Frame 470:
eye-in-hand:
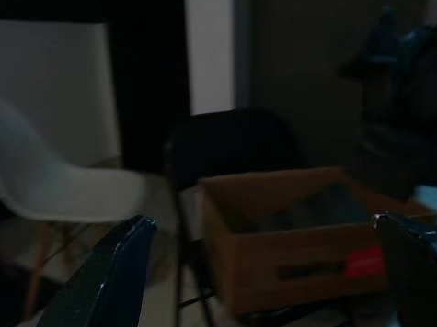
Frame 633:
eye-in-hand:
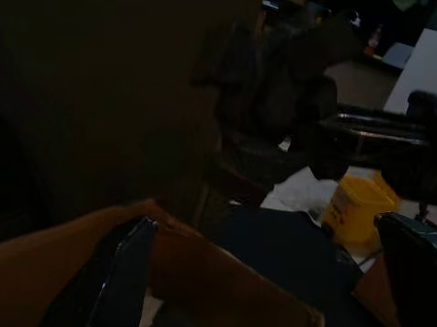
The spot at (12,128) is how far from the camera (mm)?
It's about 525 mm away.
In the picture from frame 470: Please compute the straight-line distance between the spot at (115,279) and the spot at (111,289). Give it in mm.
Straight line: 2 mm.
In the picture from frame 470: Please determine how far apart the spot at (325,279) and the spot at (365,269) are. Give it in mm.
About 90 mm, straight-line.
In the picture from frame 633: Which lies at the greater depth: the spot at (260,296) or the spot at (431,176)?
Farther: the spot at (260,296)
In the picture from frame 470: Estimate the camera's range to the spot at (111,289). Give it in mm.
About 77 mm from the camera.
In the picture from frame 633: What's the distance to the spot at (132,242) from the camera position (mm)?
89 mm from the camera.
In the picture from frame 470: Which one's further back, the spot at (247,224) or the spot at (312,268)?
the spot at (247,224)
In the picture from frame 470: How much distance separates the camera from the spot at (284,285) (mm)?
Somewhere near 713 mm.
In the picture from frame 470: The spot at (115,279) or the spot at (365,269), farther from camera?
My answer is the spot at (365,269).
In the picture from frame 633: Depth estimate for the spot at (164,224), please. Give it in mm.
I'd estimate 554 mm.
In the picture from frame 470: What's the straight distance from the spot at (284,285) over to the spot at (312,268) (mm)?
It comes to 62 mm.
